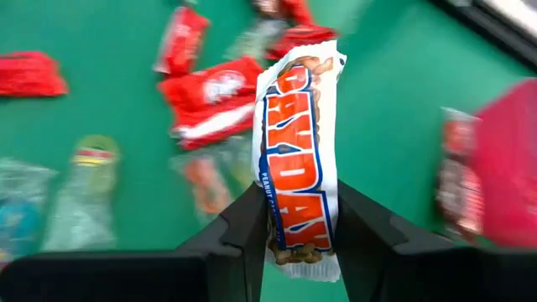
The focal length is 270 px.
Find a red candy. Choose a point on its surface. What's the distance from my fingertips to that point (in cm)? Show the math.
Where the fingertips would meet: at (293, 196), depth ≈ 10.9 cm
Red candy: at (30, 78), depth ≈ 19.8 cm
Ahead = object depth - fingertip depth = 19.8 - 10.9 = 8.9 cm
Right of the fingertips ≈ -18.4 cm
Down from the fingertips ≈ -7.1 cm
Straight-line distance = √(ahead² + right² + down²) = √(8.9² + (-18.4)² + (-7.1)²) = 21.6 cm
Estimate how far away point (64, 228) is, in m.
0.180
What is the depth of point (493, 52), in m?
0.434
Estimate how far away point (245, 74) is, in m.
0.251
